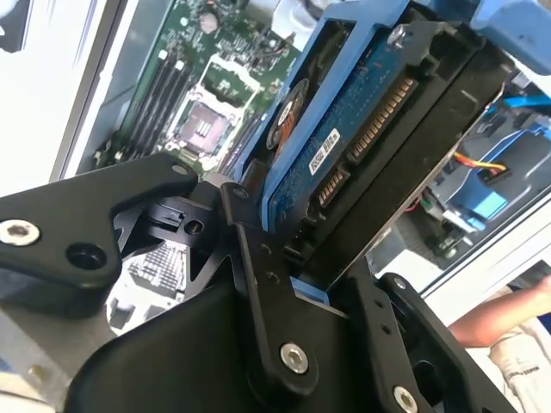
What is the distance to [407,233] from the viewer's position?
0.406 m

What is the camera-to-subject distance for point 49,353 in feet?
0.180

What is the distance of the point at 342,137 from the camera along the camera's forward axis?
96 mm

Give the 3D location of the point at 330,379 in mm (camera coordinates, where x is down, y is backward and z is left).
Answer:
(36, -71, -11)

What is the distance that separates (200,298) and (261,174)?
2.85 inches

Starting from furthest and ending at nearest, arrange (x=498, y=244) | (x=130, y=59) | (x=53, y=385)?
(x=498, y=244) → (x=130, y=59) → (x=53, y=385)

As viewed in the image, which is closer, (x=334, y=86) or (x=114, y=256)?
(x=114, y=256)

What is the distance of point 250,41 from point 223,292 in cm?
38.0

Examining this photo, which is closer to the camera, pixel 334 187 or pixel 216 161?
pixel 334 187

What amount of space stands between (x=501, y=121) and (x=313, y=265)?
324 millimetres

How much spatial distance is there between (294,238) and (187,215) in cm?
3.2

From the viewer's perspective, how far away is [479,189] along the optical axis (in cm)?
35.7

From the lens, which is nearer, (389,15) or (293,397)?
(293,397)

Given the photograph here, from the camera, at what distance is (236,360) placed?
65mm

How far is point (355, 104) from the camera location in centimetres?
9.6

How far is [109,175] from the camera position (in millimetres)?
85

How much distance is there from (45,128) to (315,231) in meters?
0.510

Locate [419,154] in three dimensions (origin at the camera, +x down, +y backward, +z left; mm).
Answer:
(-14, -83, -35)

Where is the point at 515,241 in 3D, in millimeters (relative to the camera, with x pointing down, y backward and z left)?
(34, -361, -257)

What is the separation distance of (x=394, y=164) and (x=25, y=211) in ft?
0.269

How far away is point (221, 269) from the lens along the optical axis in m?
0.092

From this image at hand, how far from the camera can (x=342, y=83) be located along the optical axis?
4.19 inches

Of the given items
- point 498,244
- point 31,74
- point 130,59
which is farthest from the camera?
point 31,74
